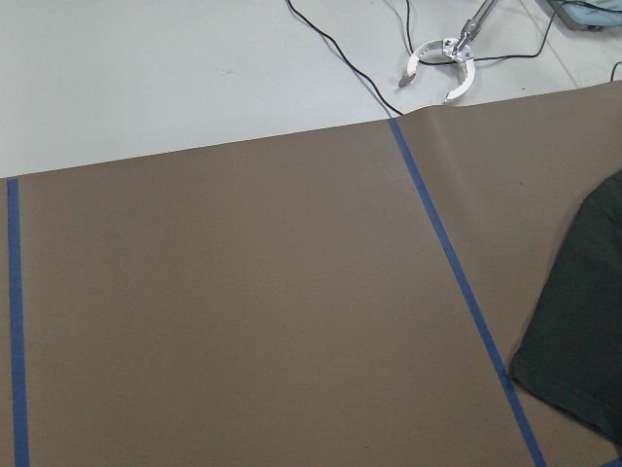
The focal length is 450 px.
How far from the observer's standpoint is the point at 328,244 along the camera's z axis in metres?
0.450

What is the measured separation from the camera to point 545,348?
1.413ft

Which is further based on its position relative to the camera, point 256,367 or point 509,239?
point 509,239

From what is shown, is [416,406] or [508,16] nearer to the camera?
[416,406]

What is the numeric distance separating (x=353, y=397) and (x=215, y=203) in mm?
225

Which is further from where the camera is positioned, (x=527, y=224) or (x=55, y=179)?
(x=527, y=224)

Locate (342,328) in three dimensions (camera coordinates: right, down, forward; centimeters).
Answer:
(2.9, 8.5, 41.6)

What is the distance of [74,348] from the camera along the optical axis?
1.240 ft

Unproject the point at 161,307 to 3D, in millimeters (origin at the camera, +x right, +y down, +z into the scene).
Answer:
(-133, 64, 402)

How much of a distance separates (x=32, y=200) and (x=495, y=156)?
19.34 inches

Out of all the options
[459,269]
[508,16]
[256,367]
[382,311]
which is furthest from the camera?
[508,16]

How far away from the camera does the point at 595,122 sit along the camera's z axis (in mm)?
571

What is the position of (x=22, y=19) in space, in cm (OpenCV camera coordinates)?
(-41.5, -31.1, 64.5)

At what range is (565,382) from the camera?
42.0 centimetres

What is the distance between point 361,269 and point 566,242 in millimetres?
228

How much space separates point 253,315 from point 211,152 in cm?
18.1

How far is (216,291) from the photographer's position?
0.415 metres

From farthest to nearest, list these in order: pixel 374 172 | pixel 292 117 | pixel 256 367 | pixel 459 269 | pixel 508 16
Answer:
1. pixel 508 16
2. pixel 292 117
3. pixel 374 172
4. pixel 459 269
5. pixel 256 367

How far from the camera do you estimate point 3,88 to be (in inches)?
23.39

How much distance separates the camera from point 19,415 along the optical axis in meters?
0.352

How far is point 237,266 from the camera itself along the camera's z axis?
16.84 inches

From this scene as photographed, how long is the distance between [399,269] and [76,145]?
1.420 ft

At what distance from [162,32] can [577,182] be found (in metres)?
0.602
